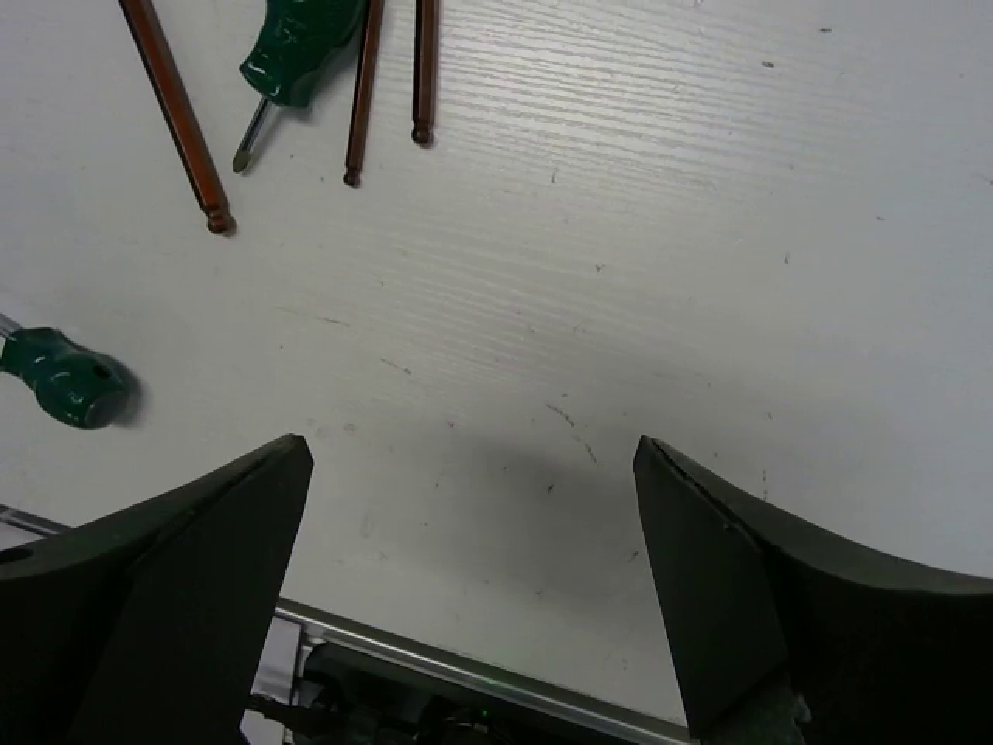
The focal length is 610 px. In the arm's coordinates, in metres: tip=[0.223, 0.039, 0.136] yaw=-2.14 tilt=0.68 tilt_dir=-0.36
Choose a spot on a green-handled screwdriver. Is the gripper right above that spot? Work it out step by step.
Green-handled screwdriver: at (301, 34)
Spot straight below the gripper: (530, 358)
Gap right in the image ≈ -0.088 m
Gap up in the image ≈ 0.129 m
Image right, in the arm's axes = (cos(yaw), sin(yaw)) = (cos(-2.14), sin(-2.14)) = (-0.539, -0.842)
Image up, in the arm's axes = (-sin(yaw), cos(yaw)) = (0.842, -0.539)
Move = gap right × image right + gap up × image up = -0.088 × (-0.539, -0.842) + 0.129 × (0.842, -0.539) = (0.156, 0.005) m
Goal = tip + move = (0.223, 0.039) + (0.156, 0.005) = (0.379, 0.044) m
Length of the move = √(0.156² + 0.005²) = 0.156 m
Lined up (within 0.02 m)? 0.156 ≥ 0.02, so no
